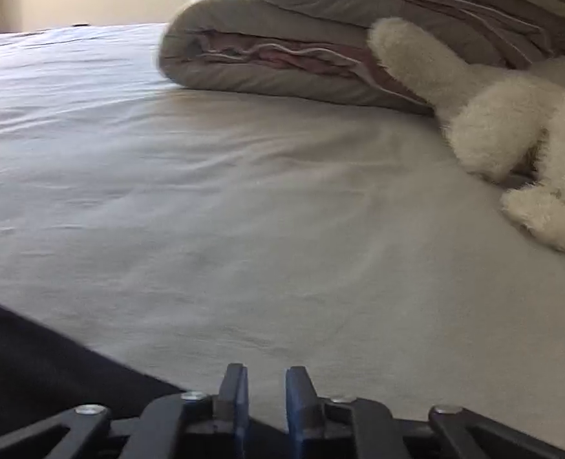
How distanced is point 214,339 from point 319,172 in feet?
0.626

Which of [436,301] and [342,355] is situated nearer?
[342,355]

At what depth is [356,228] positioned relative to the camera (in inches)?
12.09

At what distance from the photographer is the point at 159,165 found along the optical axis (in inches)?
14.97

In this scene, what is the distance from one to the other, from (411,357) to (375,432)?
14.3 centimetres

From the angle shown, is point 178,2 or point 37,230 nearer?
point 37,230

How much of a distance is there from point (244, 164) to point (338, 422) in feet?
1.001

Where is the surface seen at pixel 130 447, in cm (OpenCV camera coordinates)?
(-2.7, 3.8, 7.5)

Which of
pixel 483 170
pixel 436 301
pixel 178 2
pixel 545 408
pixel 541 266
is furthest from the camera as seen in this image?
pixel 178 2

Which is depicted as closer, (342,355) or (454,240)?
(342,355)

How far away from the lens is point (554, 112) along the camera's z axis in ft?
1.132

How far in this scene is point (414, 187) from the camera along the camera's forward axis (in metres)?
0.357

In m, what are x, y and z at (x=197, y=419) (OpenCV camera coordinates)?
(-0.017, 0.039, 0.093)

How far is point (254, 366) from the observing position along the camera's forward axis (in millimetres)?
209

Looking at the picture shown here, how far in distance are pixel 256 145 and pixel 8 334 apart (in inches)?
10.51

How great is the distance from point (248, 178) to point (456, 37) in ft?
1.124

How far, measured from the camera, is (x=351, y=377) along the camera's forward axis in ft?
0.674

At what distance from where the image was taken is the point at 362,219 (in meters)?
0.318

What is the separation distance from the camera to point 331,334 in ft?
0.748

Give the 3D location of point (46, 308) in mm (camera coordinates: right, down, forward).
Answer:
(-125, 40, 231)

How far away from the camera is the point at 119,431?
0.279ft

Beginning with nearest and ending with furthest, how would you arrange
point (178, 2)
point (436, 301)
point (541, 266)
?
point (436, 301), point (541, 266), point (178, 2)

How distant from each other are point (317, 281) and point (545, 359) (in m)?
0.130
